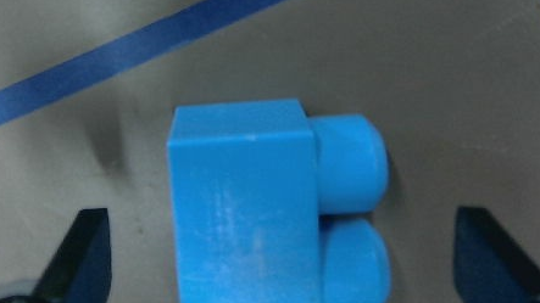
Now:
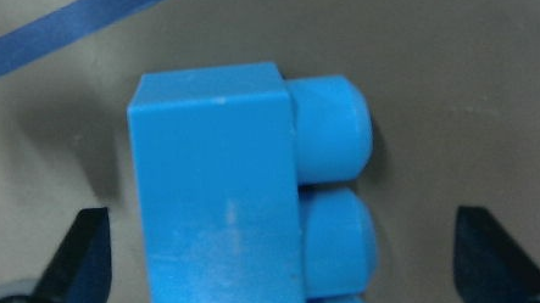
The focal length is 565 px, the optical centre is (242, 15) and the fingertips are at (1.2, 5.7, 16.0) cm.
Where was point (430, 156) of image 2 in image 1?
[442, 190]
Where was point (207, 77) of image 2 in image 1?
[237, 112]
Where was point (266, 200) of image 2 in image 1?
[290, 229]
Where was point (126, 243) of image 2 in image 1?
[154, 262]
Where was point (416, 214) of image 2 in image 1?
[427, 244]
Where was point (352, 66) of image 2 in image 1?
[371, 105]
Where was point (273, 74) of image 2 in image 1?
[298, 112]
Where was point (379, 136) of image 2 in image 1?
[395, 172]
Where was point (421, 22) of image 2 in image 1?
[435, 65]
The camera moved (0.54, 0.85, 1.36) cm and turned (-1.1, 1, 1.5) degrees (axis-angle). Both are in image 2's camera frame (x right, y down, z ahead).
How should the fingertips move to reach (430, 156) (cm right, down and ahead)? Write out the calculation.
Match in image 1: (442, 190)
Lens distortion: small
With the camera's turn undone = (442, 190) rotated by (1.1, -1, -1.5) degrees = (434, 172)
Disparity in y = 172 - 156 = 16 px
Pixels from centre = 172 - 15 = 157 px
Depth = (focal length * move down - pixels from centre * move ahead) / disparity = (565 * 0.85 - 157 * 1.36) / 16 = (480.25 - 213.52) / 16 = 266.73 / 16 = 16.7 cm
Right of the camera = (x - centre x) * depth / focal length = (430 - 242) * 16.7 / 565 = 5.6 cm
Down from the camera = (y - centre y) * depth / focal length = (156 - 15) * 16.7 / 565 = 4.2 cm
From the fingertips = (right, down, depth) - fingertips = (5.6, 4.2, 16.7) - (1.2, 5.7, 16.0) = (4.4, -1.5, 0.7) cm
Between the fingers? maybe
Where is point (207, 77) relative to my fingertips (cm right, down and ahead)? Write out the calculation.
Match in image 1: (237, 112)
Lens distortion: small
With the camera's turn undone = (237, 112) rotated by (1.1, -1, -1.5) degrees = (230, 101)
Disparity in y = 101 - 77 = 24 px
Pixels from centre = 101 - 15 = 86 px
Depth = (focal length * move down - pixels from centre * move ahead) / disparity = (565 * 0.85 - 86 * 1.36) / 24 = (480.25 - 116.96) / 24 = 363.29 / 24 = 15.1 cm
Right of the camera = (x - centre x) * depth / focal length = (207 - 242) * 15.1 / 565 = -0.9 cm
Down from the camera = (y - centre y) * depth / focal length = (77 - 15) * 15.1 / 565 = 1.7 cm
From the fingertips = (right, down, depth) - fingertips = (-0.9, 1.7, 15.1) - (1.2, 5.7, 16.0) = (-2.1, -4.0, -0.9) cm
Between the fingers? no
